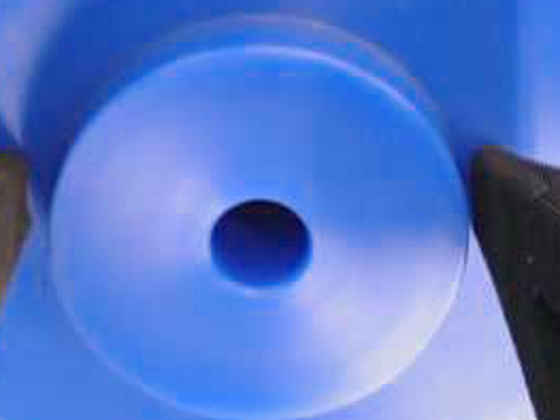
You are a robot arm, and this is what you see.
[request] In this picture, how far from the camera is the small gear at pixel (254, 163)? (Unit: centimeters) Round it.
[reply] around 17 cm
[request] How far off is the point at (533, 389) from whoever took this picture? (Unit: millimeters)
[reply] around 142 mm
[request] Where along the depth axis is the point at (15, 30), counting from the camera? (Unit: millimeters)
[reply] around 166 mm
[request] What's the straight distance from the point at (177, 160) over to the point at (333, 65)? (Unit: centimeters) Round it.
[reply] around 2 cm
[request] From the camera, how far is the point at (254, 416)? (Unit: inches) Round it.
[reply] around 7 in
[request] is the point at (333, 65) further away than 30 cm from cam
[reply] no
